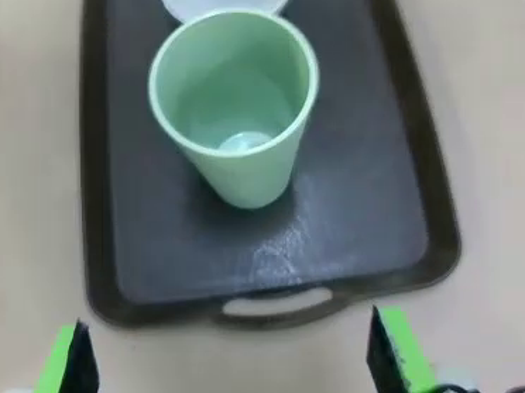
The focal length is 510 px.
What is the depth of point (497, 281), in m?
0.359
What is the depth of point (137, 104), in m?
0.447
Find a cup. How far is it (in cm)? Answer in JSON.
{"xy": [234, 75], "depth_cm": 33.4}
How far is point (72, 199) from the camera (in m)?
0.429
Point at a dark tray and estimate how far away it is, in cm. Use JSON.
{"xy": [360, 227], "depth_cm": 38.6}
